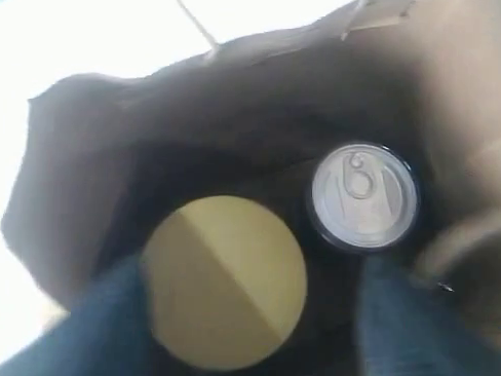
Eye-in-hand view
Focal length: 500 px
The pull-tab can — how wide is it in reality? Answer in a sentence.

From the image, the width of the pull-tab can is estimated at 7 cm.

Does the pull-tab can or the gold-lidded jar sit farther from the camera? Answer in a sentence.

Of the pull-tab can and the gold-lidded jar, the more distant from the viewpoint is the pull-tab can.

